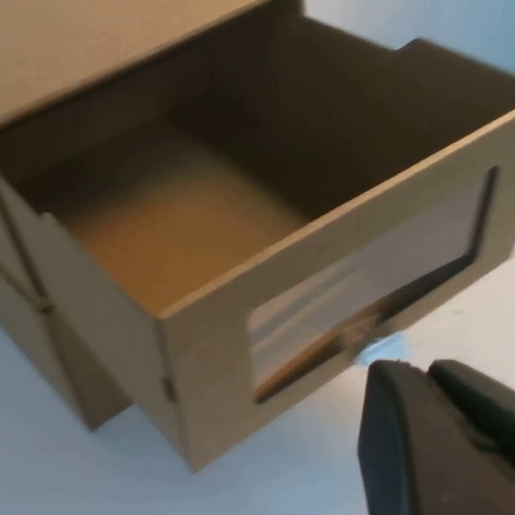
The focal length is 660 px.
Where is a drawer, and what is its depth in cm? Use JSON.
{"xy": [228, 246], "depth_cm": 43.9}
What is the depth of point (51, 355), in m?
0.432
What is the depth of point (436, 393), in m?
0.101
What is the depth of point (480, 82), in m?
0.354
